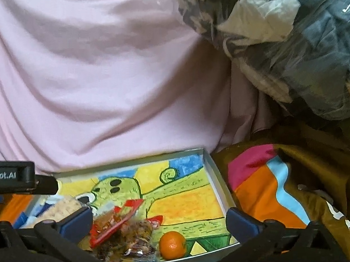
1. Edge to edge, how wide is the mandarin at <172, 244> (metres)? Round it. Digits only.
0.03
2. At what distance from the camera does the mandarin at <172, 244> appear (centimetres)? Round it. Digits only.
22
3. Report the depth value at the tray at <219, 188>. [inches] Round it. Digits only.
13
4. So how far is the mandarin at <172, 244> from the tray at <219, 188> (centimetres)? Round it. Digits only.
14
